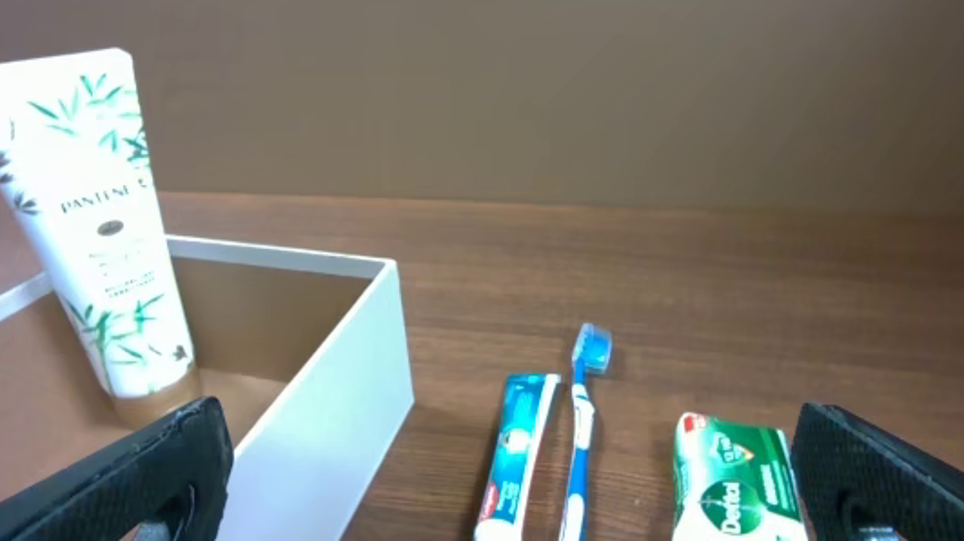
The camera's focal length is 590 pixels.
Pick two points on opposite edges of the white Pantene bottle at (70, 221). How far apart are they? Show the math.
True size: about 18.2 cm
Edges: (36, 59), (107, 391)
Size in pixels = sqrt((107 - 36)^2 + (391 - 59)^2) = 340 px
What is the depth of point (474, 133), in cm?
61.0
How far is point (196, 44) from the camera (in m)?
0.60
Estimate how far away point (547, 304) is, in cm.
46.5
